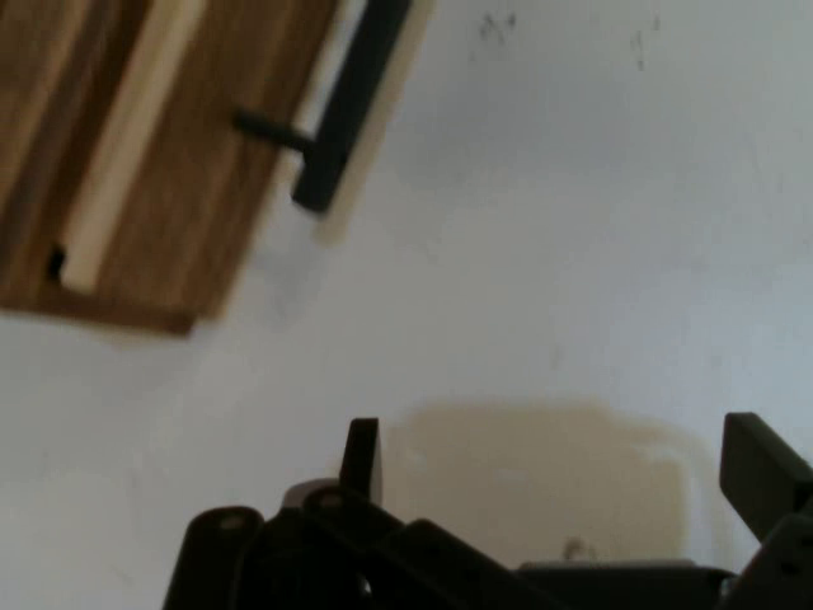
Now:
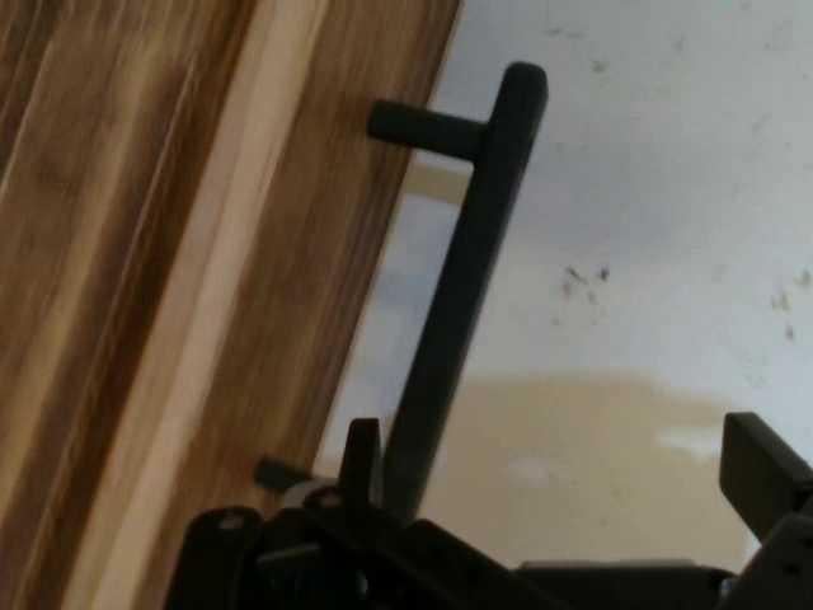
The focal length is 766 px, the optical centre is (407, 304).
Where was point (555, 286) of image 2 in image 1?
[474, 34]
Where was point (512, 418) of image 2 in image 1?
[431, 132]
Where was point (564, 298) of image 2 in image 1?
[480, 43]
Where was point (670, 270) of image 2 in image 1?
[560, 22]
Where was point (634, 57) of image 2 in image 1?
out of view
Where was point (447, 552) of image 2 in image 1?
on the gripper
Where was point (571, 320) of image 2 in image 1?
[483, 60]
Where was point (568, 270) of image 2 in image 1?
[485, 22]
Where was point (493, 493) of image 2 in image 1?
[412, 187]
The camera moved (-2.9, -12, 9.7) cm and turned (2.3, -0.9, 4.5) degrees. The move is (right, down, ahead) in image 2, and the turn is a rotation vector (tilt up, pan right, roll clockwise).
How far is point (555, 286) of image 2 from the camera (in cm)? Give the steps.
In image 1: (474, 34)
Lens distortion: small
Without the rotation = (474, 34) rotated by (-2.3, 0.9, -4.5) degrees = (465, 63)
Shift in y = 63 - 286 = -223 px
Pixels from centre = 63 - 304 = -241 px
Depth = (focal length * move down - pixels from centre * move ahead) / shift = (766 * (-12) - (-241) * 9.7) / (-223) = (-9192 - (-2337.7)) / (-223) = -6854.3 / (-223) = 30.7 cm
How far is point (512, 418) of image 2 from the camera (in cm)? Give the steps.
In image 1: (431, 132)
Lens distortion: small
Without the rotation = (431, 132) rotated by (-2.3, 0.9, -4.5) degrees = (431, 162)
Shift in y = 162 - 418 = -256 px
Pixels from centre = 162 - 304 = -142 px
Depth = (focal length * move down - pixels from centre * move ahead) / shift = (766 * (-12) - (-142) * 9.7) / (-256) = (-9192 - (-1377.4)) / (-256) = -7814.6 / (-256) = 30.5 cm
